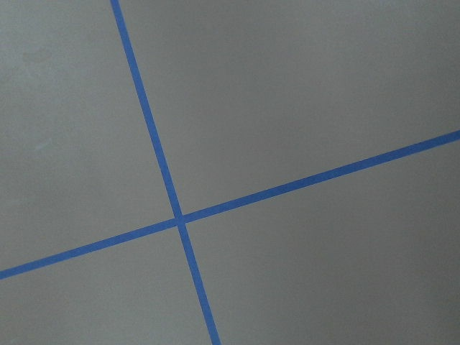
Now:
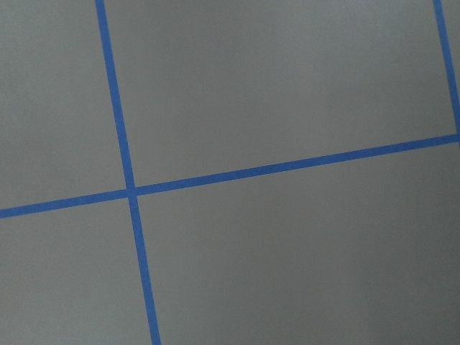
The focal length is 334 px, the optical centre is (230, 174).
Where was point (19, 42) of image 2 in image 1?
[62, 96]
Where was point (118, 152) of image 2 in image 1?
[163, 183]
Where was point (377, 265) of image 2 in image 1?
[445, 267]
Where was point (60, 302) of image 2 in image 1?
[129, 331]
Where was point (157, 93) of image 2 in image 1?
[191, 121]
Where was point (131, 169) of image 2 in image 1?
[176, 199]
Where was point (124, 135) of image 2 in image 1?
[166, 167]
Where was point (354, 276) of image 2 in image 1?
[420, 281]
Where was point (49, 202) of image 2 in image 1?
[107, 239]
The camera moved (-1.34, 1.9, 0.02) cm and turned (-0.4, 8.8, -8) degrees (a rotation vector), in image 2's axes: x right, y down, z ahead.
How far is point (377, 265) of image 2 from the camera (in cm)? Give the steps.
Same point in image 1: (445, 267)
Lens distortion: small
Without the rotation = (445, 267) rotated by (0.4, -8.8, 8) degrees = (365, 281)
Shift in y = 281 - 265 = 16 px
Pixels from centre = 281 - 174 = 107 px
Depth = (focal length * move down - pixels from centre * move ahead) / shift = (334 * 1.9 - 107 * 0.02) / 16 = (634.6 - 2.14) / 16 = 632.46 / 16 = 39.5 cm
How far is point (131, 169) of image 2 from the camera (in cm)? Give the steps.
Same point in image 1: (176, 199)
Lens distortion: small
Without the rotation = (176, 199) rotated by (0.4, -8.8, 8) degrees = (119, 186)
Shift in y = 186 - 169 = 17 px
Pixels from centre = 186 - 174 = 12 px
Depth = (focal length * move down - pixels from centre * move ahead) / shift = (334 * 1.9 - 12 * 0.02) / 17 = (634.6 - 0.24) / 17 = 634.36 / 17 = 37.3 cm
